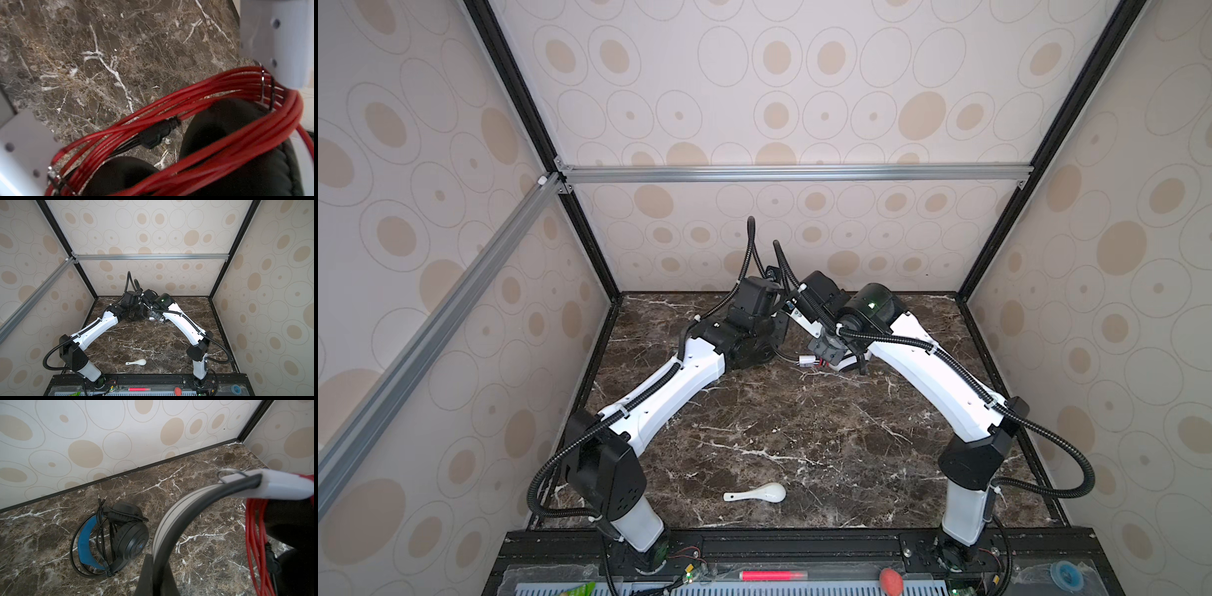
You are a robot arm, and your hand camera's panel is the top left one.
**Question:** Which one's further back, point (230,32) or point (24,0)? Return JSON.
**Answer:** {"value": "point (230,32)"}

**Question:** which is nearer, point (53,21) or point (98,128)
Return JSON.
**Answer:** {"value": "point (53,21)"}

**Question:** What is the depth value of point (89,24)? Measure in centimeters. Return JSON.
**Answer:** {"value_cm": 33.9}

